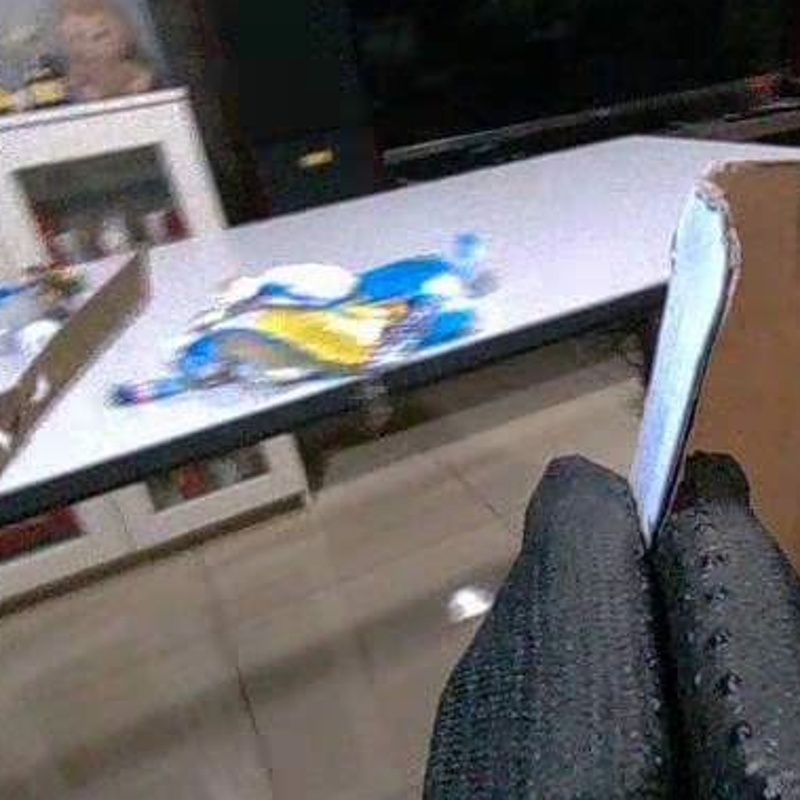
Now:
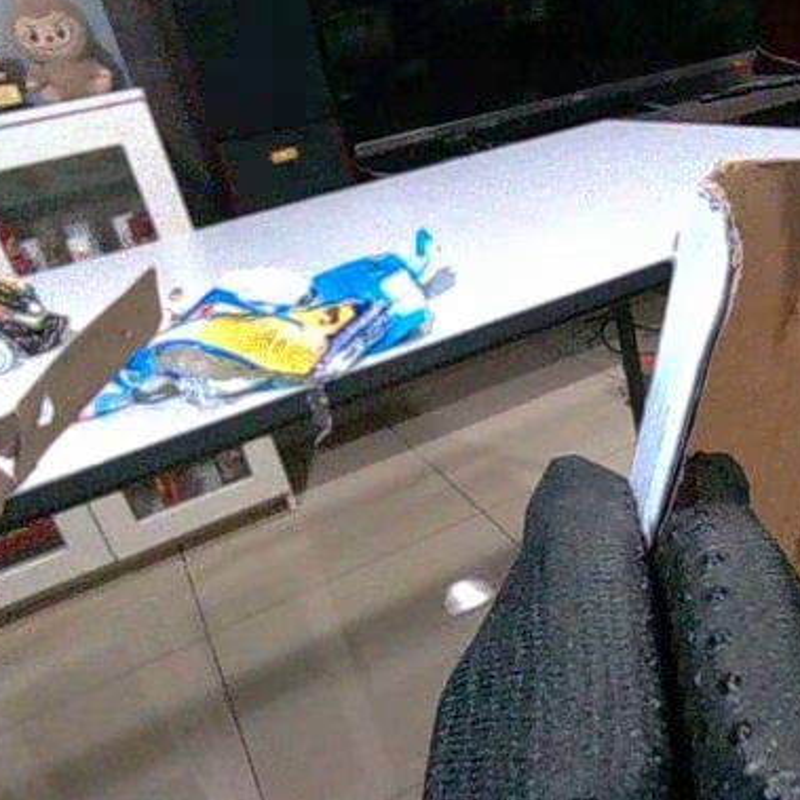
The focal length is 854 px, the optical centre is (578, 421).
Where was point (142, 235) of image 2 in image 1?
[176, 231]
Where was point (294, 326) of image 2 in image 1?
[349, 318]
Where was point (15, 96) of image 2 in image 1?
[57, 92]
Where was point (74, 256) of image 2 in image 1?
[110, 249]
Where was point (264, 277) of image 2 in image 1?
[315, 273]
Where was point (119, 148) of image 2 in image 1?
[156, 147]
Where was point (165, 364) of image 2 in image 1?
[223, 351]
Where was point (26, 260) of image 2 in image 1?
[62, 252]
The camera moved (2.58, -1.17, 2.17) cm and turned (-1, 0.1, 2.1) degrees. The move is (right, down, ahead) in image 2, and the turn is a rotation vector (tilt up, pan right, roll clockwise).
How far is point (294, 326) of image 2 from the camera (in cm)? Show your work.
Match in image 1: (349, 318)
Lens distortion: small
Corrected for the turn = (349, 318) rotated by (1, -0.1, -2.1) degrees = (343, 311)
Disparity in x = 343 − 294 = 49 px
Pixels from centre = 343 − 578 = -235 px
Depth = (focal length × move right − pixels from centre × move ahead) / disparity = (854 × 2.58 − (-235) × 2.17) / 49 = (2203.32 − (-509.95)) / 49 = 2713.27 / 49 = 55.4 cm
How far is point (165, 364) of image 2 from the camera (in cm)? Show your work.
Match in image 1: (223, 351)
Lens distortion: small
Corrected for the turn = (223, 351) rotated by (1, -0.1, -2.1) degrees = (218, 349)
Disparity in x = 218 − 165 = 53 px
Pixels from centre = 218 − 578 = -360 px
Depth = (focal length × move right − pixels from centre × move ahead) / disparity = (854 × 2.58 − (-360) × 2.17) / 53 = (2203.32 − (-781.2)) / 53 = 2984.52 / 53 = 56.3 cm
